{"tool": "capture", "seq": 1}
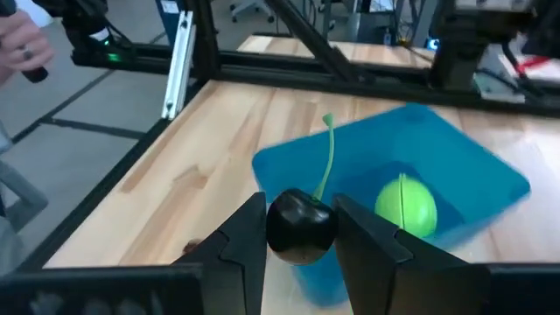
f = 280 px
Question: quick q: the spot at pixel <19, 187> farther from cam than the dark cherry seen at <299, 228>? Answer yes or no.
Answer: Yes

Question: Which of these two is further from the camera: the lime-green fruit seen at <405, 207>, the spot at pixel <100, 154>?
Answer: The spot at pixel <100, 154>

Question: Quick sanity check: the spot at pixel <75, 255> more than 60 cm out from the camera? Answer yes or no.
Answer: No

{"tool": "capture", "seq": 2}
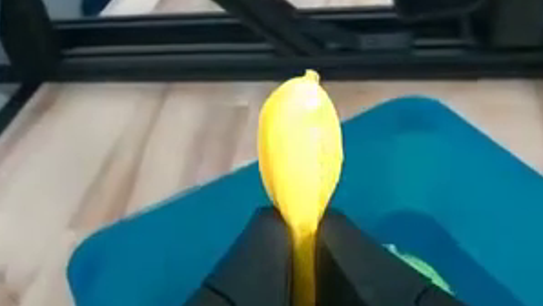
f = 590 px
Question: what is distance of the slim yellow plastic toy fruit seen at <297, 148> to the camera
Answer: 10 cm

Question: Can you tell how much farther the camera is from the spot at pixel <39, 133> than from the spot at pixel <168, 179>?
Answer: 6 cm

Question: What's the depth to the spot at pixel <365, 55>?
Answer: 41 cm

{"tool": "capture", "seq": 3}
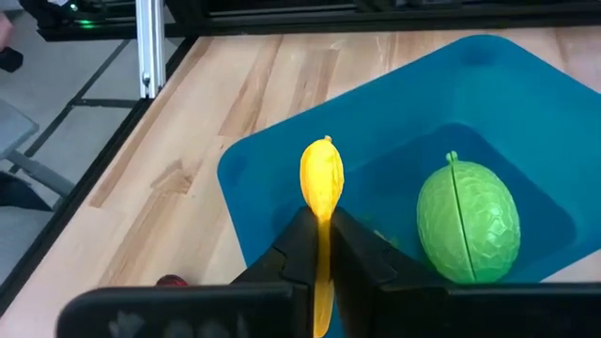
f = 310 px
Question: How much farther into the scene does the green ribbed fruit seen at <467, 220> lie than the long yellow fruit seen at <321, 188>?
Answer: 5 cm

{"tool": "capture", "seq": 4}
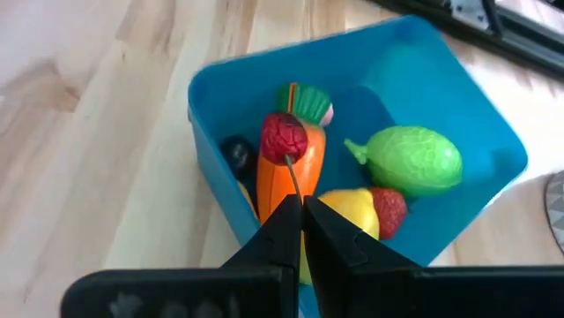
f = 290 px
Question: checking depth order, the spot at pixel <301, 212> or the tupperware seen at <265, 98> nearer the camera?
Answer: The spot at pixel <301, 212>

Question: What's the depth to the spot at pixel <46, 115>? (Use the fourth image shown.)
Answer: 16 cm

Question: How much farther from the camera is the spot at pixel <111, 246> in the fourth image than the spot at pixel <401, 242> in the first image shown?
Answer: 8 cm

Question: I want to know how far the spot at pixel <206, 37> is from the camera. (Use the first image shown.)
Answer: 41 cm

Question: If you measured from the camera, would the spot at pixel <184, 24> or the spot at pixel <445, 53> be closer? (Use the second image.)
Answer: The spot at pixel <445, 53>

